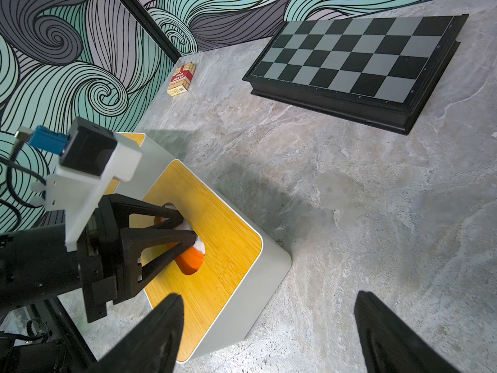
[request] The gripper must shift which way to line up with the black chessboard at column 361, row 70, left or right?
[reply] I'm going with right.
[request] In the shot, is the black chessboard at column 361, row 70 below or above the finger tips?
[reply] In the shot, the black chessboard at column 361, row 70 is above the finger tips.
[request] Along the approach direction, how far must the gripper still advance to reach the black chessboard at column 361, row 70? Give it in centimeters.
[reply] Estimated 27.2 centimeters.
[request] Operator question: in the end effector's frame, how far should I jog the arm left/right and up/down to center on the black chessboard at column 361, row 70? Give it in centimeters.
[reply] Move the gripper 13.3 centimeters to the right and 8.9 centimeters up.
